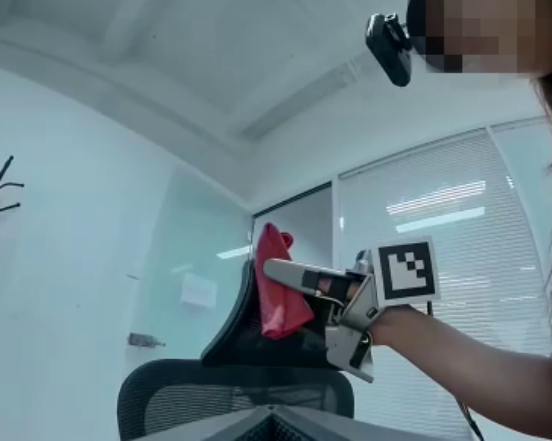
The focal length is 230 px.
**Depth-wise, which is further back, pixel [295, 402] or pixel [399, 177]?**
pixel [399, 177]

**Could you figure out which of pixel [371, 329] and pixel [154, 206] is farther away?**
pixel [154, 206]

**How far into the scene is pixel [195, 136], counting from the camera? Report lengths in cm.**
232 centimetres

